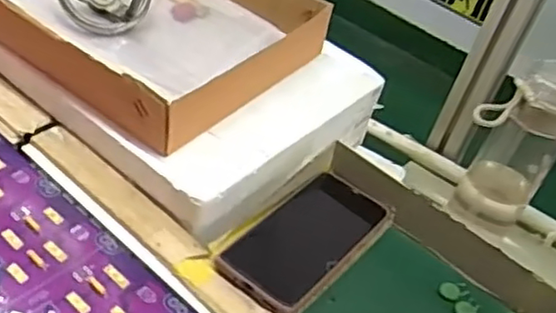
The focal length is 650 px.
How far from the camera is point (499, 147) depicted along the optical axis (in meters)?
0.73

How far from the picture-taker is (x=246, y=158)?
0.58 meters

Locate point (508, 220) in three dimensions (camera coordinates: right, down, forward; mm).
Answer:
(258, 74, 747)

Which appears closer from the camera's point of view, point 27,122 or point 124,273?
point 124,273

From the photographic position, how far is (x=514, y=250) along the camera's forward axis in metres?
0.84

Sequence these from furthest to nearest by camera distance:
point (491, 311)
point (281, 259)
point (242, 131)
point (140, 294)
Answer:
1. point (281, 259)
2. point (242, 131)
3. point (491, 311)
4. point (140, 294)

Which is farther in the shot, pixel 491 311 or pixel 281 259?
pixel 281 259

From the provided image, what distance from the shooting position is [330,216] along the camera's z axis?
854mm

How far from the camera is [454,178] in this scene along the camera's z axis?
0.80m

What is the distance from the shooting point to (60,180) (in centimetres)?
56.9

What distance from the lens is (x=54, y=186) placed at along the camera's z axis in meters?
0.56

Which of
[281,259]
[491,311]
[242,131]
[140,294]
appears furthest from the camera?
[281,259]

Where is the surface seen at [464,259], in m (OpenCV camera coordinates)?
(0.160, 0.090, 0.569)

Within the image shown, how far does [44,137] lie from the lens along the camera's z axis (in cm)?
59.4

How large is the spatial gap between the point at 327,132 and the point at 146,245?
0.751 ft

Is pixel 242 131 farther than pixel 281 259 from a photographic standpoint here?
No

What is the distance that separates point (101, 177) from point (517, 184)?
470 mm

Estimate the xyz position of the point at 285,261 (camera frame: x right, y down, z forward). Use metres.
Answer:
(0.009, 0.145, 0.876)

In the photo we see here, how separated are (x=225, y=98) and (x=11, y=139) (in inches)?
8.11

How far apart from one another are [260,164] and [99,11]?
26.6cm

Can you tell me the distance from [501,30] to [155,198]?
1.482ft

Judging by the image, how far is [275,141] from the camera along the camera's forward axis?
606mm

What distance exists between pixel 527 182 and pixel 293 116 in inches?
11.76
